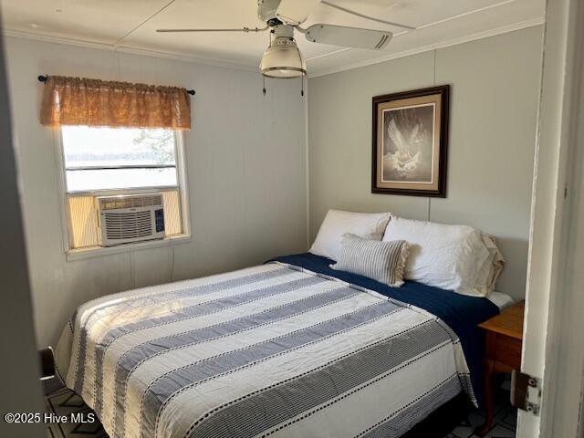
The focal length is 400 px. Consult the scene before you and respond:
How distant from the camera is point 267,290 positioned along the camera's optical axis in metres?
2.70

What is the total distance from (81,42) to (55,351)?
2089 millimetres

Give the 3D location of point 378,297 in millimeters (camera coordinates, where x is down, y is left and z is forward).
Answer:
(494, -546, 2529)

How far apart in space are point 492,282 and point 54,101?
3120 millimetres

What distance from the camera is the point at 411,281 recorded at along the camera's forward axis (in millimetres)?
2771

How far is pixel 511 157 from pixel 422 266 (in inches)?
36.3

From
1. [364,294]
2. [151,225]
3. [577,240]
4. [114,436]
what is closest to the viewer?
[577,240]

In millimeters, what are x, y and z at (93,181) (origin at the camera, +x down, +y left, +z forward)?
(-276, 1449, 2916)

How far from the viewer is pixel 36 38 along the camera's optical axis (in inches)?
100

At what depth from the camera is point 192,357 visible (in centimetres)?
183

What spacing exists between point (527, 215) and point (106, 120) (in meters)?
2.91

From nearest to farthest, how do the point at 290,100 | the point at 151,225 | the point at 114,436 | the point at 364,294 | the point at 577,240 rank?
the point at 577,240, the point at 114,436, the point at 364,294, the point at 151,225, the point at 290,100

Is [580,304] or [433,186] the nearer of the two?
[580,304]

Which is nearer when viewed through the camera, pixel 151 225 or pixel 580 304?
pixel 580 304

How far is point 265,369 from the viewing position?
171 cm

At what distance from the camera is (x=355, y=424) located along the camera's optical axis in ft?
5.32

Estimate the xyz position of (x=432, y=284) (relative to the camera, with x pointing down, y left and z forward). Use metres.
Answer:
(0.43, -0.93, 2.66)

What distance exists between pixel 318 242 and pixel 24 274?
3.26 meters

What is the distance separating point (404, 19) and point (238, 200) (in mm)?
1955

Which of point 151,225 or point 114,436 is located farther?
point 151,225

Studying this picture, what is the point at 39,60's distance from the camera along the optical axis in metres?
2.58

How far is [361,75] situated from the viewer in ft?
11.4

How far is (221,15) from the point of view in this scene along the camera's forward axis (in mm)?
2301
